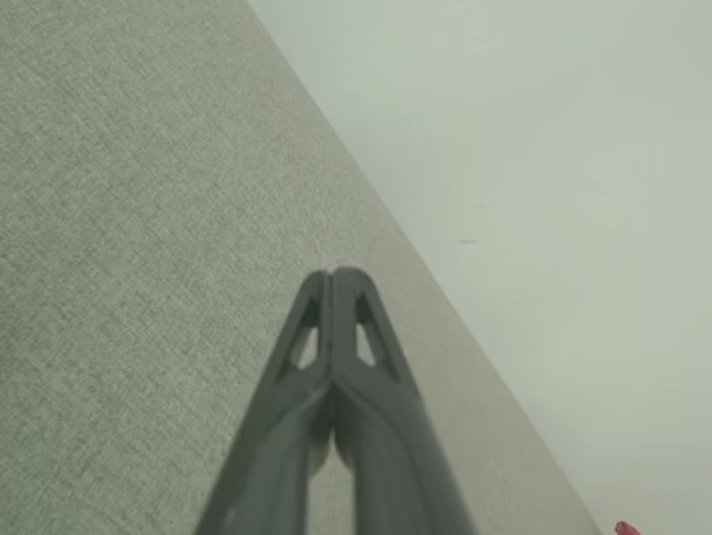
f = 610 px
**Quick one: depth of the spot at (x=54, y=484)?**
16.2 centimetres.

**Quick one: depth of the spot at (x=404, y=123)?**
62.6 centimetres.

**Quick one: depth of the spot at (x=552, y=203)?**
66.1 centimetres.

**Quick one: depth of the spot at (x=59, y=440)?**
16.7 centimetres.

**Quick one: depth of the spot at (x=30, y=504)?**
15.4 centimetres.

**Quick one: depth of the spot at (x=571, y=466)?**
86.3 centimetres.

